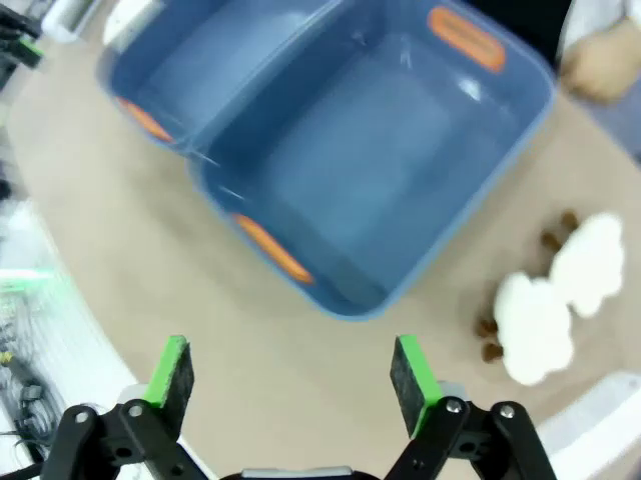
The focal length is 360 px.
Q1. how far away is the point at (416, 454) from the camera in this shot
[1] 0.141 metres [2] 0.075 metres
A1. 2

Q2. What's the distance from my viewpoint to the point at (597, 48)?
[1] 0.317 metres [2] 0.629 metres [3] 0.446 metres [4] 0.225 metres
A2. 1

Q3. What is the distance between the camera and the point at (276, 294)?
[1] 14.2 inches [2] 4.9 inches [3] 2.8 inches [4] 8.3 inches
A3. 1

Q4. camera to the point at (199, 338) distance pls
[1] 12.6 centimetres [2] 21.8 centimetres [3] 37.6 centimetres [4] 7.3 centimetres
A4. 3

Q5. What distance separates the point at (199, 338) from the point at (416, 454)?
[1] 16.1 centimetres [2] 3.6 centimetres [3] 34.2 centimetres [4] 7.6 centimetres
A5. 3

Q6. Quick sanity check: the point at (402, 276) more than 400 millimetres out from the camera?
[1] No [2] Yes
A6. 1

